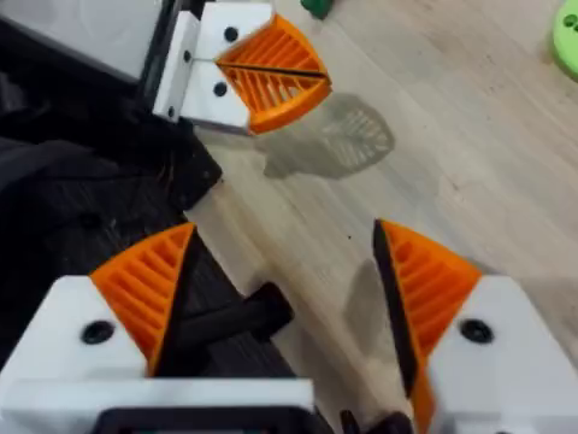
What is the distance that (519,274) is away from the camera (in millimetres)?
375

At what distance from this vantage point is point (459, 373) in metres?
0.096

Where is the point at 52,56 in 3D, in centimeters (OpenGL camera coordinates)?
(-14.1, 9.6, -25.7)

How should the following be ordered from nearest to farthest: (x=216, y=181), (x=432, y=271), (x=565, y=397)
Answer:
(x=565, y=397) < (x=432, y=271) < (x=216, y=181)

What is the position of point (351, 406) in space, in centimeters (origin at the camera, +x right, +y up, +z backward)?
(5.9, -18.1, -42.4)

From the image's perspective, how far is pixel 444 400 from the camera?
0.090 metres

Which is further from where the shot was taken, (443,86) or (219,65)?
(443,86)

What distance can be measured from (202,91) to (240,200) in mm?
203

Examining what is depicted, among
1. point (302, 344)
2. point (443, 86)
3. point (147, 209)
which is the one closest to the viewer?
point (443, 86)

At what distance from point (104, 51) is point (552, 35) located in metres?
0.354

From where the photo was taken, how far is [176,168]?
51.3 cm

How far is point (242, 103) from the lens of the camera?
0.931ft

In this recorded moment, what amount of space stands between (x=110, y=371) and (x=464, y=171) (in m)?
0.351

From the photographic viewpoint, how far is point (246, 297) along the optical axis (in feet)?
1.560

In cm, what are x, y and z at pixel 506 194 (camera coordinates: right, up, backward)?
(18.5, 1.9, -38.2)

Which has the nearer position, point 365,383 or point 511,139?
point 511,139

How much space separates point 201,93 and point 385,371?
29.6 cm

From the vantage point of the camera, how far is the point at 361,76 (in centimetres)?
43.9

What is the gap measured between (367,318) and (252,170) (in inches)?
7.75

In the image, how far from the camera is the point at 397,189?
41.8cm

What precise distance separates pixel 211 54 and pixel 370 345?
293mm

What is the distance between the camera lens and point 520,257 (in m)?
0.375

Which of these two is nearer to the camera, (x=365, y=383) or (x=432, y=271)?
(x=432, y=271)
